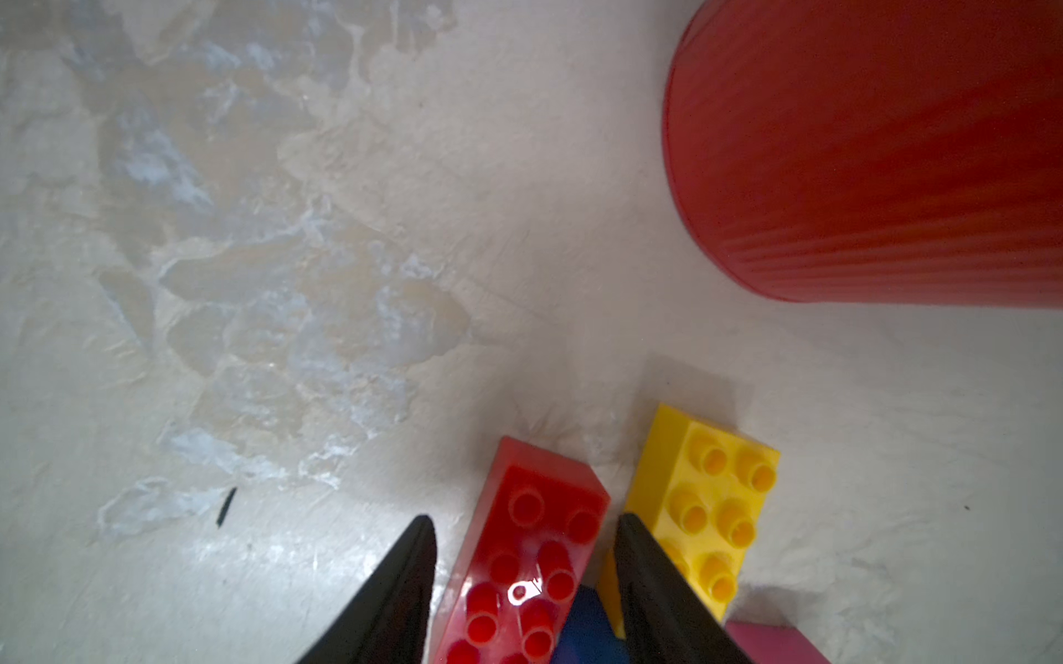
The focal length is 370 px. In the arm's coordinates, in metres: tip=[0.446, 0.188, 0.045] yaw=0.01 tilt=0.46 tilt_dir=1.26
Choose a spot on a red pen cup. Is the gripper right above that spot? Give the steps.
Red pen cup: at (863, 144)
Spot straight below the gripper: (525, 532)
Error right in the picture ~ 0.055 m
Error up in the picture ~ 0.081 m
Picture right, in the arm's axes = (cos(yaw), sin(yaw)) = (cos(0.01), sin(0.01)) = (1.000, 0.010)
Picture up, in the arm's axes = (-sin(yaw), cos(yaw)) = (-0.010, 1.000)
Move = error right * picture right + error up * picture up = 0.055 * (1.000, 0.010) + 0.081 * (-0.010, 1.000) = (0.054, 0.082) m
Goal = tip + move = (0.446, 0.188) + (0.054, 0.082) = (0.500, 0.270) m
Distance to move = sqrt(0.054**2 + 0.082**2) = 0.098 m
Lined up (within 0.02 m)? 0.098 >= 0.02, so no
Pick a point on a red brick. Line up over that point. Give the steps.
Red brick: at (535, 564)
Spot straight below the gripper: (525, 532)
Error right in the picture ~ 0.003 m
Error up in the picture ~ -0.010 m
Picture right, in the arm's axes = (cos(yaw), sin(yaw)) = (cos(0.01), sin(0.01)) = (1.000, 0.010)
Picture up, in the arm's axes = (-sin(yaw), cos(yaw)) = (-0.010, 1.000)
Move = error right * picture right + error up * picture up = 0.003 * (1.000, 0.010) + (-0.010) * (-0.010, 1.000) = (0.003, -0.010) m
Goal = tip + move = (0.446, 0.188) + (0.003, -0.010) = (0.449, 0.178) m
Distance to move = sqrt(0.003**2 + (-0.010)**2) = 0.010 m
Lined up already (within 0.02 m)? 0.010 < 0.02, so yes
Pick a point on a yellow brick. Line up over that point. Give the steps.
Yellow brick: at (708, 505)
Spot straight below the gripper: (525, 532)
Error right in the picture ~ 0.055 m
Error up in the picture ~ 0.001 m
Picture right, in the arm's axes = (cos(yaw), sin(yaw)) = (cos(0.01), sin(0.01)) = (1.000, 0.010)
Picture up, in the arm's axes = (-sin(yaw), cos(yaw)) = (-0.010, 1.000)
Move = error right * picture right + error up * picture up = 0.055 * (1.000, 0.010) + 0.001 * (-0.010, 1.000) = (0.055, 0.002) m
Goal = tip + move = (0.446, 0.188) + (0.055, 0.002) = (0.501, 0.190) m
Distance to move = sqrt(0.055**2 + 0.002**2) = 0.055 m
Lined up already (within 0.02 m)? 0.055 >= 0.02, so no
